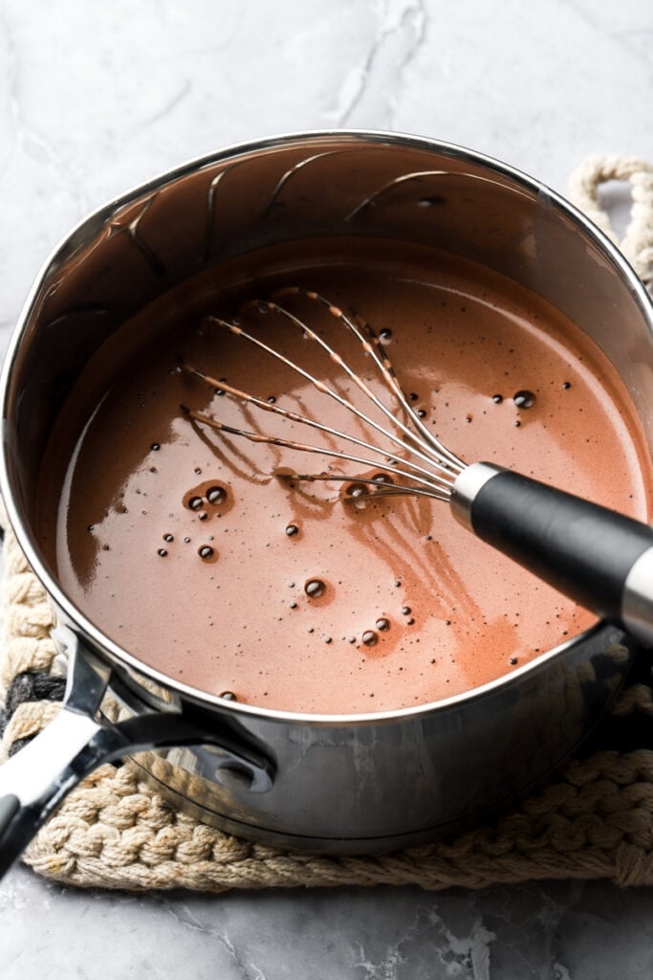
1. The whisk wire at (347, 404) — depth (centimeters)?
Somewhere near 54.2 cm.
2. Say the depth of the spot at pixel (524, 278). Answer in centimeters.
I'd estimate 58.0 cm.
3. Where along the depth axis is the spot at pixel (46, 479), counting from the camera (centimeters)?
Looks like 55.8 cm.
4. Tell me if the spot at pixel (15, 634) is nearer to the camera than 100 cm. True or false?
True
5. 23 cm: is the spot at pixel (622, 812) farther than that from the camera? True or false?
True
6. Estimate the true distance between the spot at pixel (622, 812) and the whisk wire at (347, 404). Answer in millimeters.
That's roughly 135 mm.
